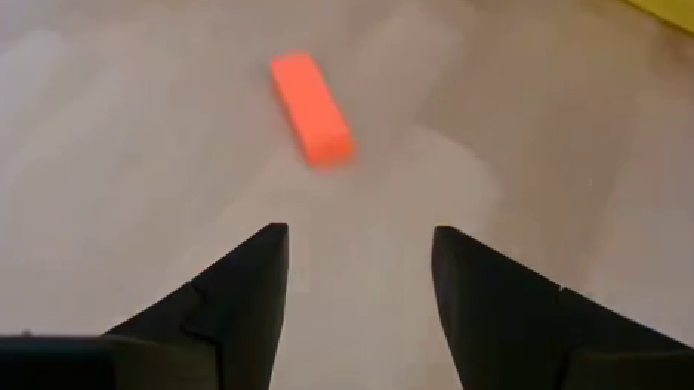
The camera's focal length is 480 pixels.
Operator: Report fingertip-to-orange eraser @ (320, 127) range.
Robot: about 4.4 inches
